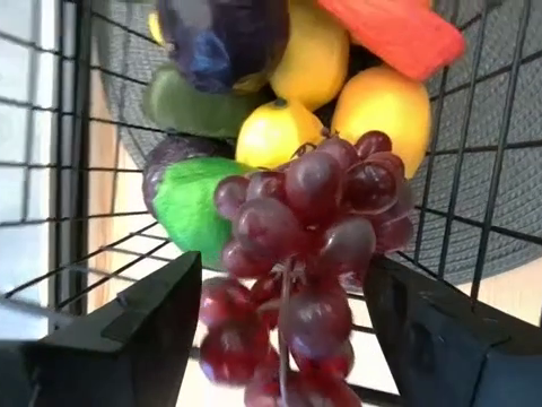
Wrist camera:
> I want to know how far the spot at column 252, row 128 is from the spot at column 515, row 219. [centimetres] A rough figure will do. Return JSON.
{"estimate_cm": 16}
> How far away from the viewer does the spot at column 447, row 378 sit in centimetres? A rough figure will do. Return JSON.
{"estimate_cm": 7}
> Does the camera see the spot at column 541, row 162 at a greater distance than the spot at column 64, row 88? Return JSON.
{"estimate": false}
> What's the depth to the spot at column 185, row 218 in centimetres? A rough figure will do. Return JSON.
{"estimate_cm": 16}
> Depth reading at the spot at column 252, row 128 in centimetres? A rough figure will do. Return JSON.
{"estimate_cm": 19}
